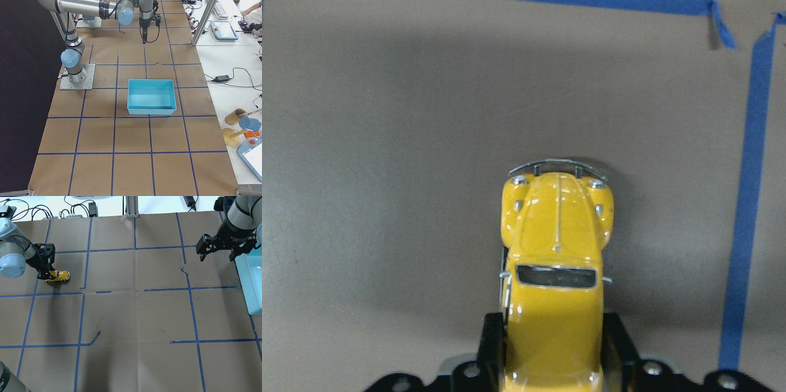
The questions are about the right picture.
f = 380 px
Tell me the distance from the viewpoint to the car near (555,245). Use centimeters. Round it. about 14 centimeters
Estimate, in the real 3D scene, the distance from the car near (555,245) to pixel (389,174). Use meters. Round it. about 0.09 meters
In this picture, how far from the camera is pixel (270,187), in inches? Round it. about 7 inches
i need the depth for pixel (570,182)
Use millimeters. about 156 millimeters
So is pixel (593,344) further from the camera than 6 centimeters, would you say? yep
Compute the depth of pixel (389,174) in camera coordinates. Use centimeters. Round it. about 18 centimeters
